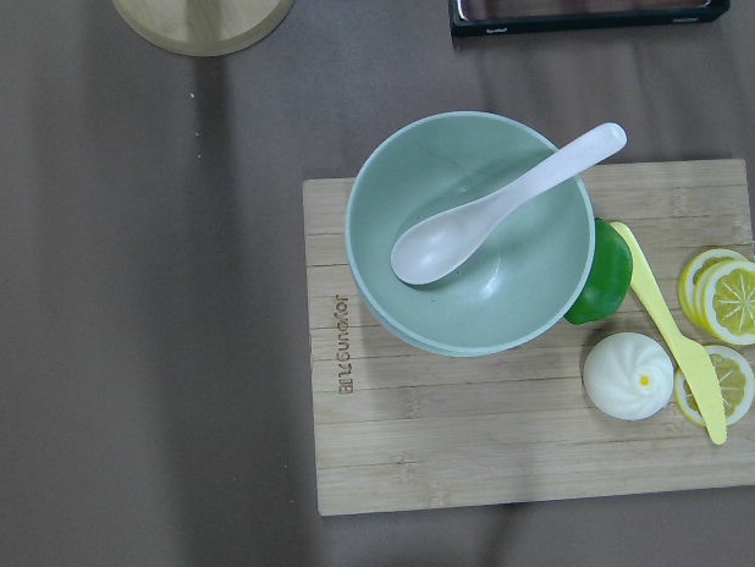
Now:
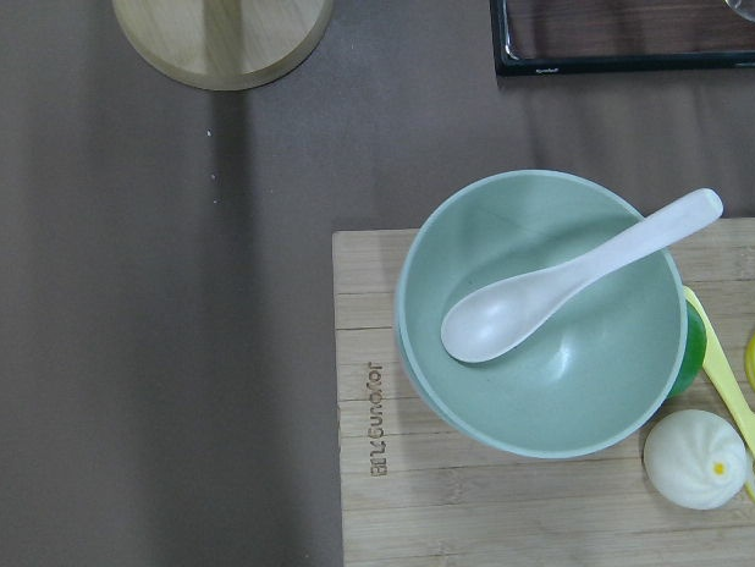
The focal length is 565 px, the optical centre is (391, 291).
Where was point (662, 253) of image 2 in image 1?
[575, 181]
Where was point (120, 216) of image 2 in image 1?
[115, 170]
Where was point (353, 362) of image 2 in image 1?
[322, 295]
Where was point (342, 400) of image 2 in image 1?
[313, 328]
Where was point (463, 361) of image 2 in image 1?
[411, 283]
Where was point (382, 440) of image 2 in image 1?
[349, 363]
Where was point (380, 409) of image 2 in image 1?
[347, 336]
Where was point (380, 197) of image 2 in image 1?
[346, 149]
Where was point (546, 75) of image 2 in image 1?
[498, 35]
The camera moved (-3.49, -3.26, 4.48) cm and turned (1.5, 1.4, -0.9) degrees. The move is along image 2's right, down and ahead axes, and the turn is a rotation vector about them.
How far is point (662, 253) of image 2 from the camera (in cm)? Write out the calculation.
In image 1: (575, 181)
Lens distortion: small
Without the rotation = (575, 181) rotated by (-1.5, -1.4, 0.9) degrees = (561, 200)
Shift in x = 561 - 662 = -101 px
Pixels from centre = 561 - 391 = 170 px
Depth = (focal length * move right - pixels from centre * move ahead) / shift = (565 * (-3.49) - 170 * 4.48) / (-101) = (-1971.85 - 761.6) / (-101) = -2733.45 / (-101) = 27.1 cm
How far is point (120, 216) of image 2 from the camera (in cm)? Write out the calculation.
In image 1: (115, 170)
Lens distortion: small
Without the rotation = (115, 170) rotated by (-1.5, -1.4, 0.9) degrees = (101, 180)
Shift in y = 180 - 216 = -36 px
Pixels from centre = 180 - 291 = -111 px
Depth = (focal length * move down - pixels from centre * move ahead) / shift = (565 * (-3.26) - (-111) * 4.48) / (-36) = (-1841.9 - (-497.28)) / (-36) = -1344.62 / (-36) = 37.4 cm
